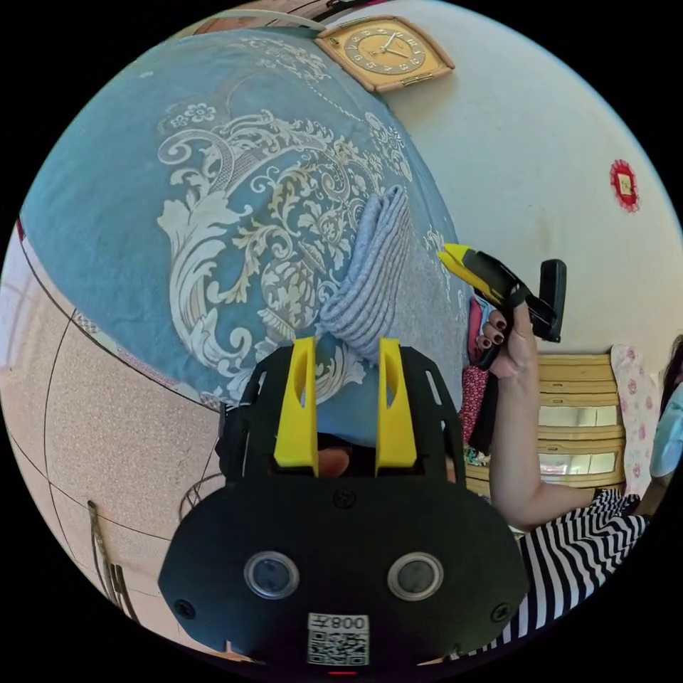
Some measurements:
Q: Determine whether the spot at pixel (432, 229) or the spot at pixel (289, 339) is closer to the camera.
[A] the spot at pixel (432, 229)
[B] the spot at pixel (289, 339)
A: B
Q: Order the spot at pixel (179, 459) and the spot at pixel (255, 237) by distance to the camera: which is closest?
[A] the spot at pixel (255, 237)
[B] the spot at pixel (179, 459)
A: A
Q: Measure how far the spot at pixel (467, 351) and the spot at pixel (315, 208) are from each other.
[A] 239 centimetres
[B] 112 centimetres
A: B
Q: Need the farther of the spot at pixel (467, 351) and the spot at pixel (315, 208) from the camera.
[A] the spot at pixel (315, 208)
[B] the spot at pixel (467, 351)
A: B
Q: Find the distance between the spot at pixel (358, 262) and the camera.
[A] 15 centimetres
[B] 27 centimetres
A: B
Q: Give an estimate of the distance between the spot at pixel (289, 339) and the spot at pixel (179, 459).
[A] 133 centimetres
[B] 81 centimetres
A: B
